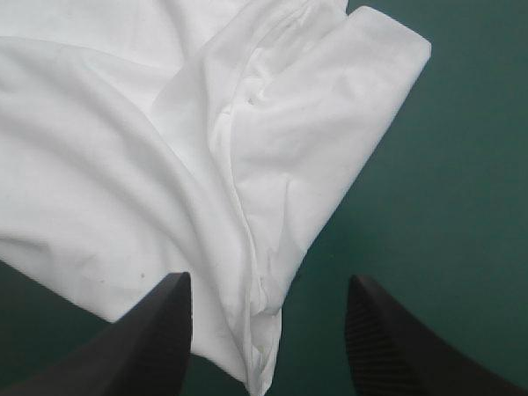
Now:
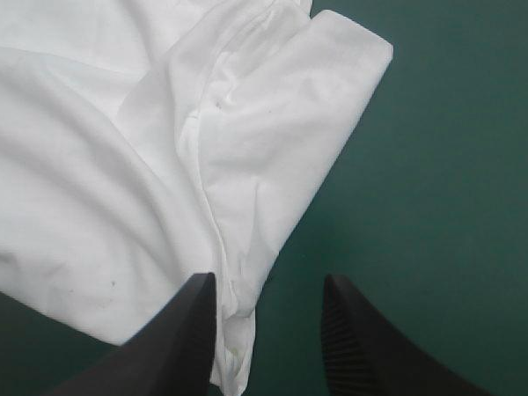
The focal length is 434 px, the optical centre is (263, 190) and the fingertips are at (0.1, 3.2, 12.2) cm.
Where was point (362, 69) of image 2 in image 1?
[398, 67]
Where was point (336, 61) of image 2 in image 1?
[372, 58]
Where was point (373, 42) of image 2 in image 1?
[411, 40]
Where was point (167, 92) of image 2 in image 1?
[201, 88]
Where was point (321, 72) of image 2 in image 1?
[356, 70]
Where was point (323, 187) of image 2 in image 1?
[354, 187]
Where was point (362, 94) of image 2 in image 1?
[398, 93]
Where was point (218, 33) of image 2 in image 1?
[253, 28]
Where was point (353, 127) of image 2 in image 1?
[387, 126]
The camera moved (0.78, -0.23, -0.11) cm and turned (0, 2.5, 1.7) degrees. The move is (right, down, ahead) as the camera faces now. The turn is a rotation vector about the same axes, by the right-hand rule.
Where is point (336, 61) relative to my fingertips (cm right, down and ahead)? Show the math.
Same point in image 1: (372, 58)
Lens distortion: small
Without the rotation = (372, 58) rotated by (0, -2.5, -1.7) degrees = (348, 56)
Parallax in x = 348 − 336 = 12 px
Pixels from centre = 348 − 263 = 85 px
Depth = (focal length × move right − pixels from centre × move ahead) / parallax = (434 × 0.78 − 85 × (-0.11)) / 12 = (338.52 − (-9.35)) / 12 = 347.87 / 12 = 29.0 cm
Right of the camera = (x − centre x) × depth / focal length = (336 − 263) × 29.0 / 434 = 4.9 cm
Down from the camera = (y − centre y) × depth / focal length = (61 − 190) × 29.0 / 434 = -8.6 cm
From the fingertips = (right, down, depth) − fingertips = (4.9, -8.6, 29.0) − (0.1, 3.2, 12.2) = (4.8, -11.8, 16.8) cm
Between the fingers? no
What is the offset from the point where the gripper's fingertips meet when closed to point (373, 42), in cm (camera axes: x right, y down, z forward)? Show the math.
Same point in image 1: (411, 40)
Lens distortion: small
Without the rotation = (411, 40) rotated by (0, -2.5, -1.7) degrees = (386, 38)
Parallax in x = 386 − 373 = 13 px
Pixels from centre = 386 − 263 = 123 px
Depth = (focal length × move right − pixels from centre × move ahead) / parallax = (434 × 0.78 − 123 × (-0.11)) / 13 = (338.52 − (-13.53)) / 13 = 352.05 / 13 = 27.1 cm
Right of the camera = (x − centre x) × depth / focal length = (373 − 263) × 27.1 / 434 = 6.9 cm
Down from the camera = (y − centre y) × depth / focal length = (42 − 190) × 27.1 / 434 = -9.2 cm
From the fingertips = (right, down, depth) − fingertips = (6.9, -9.2, 27.1) − (0.1, 3.2, 12.2) = (6.8, -12.4, 14.9) cm
Between the fingers? no
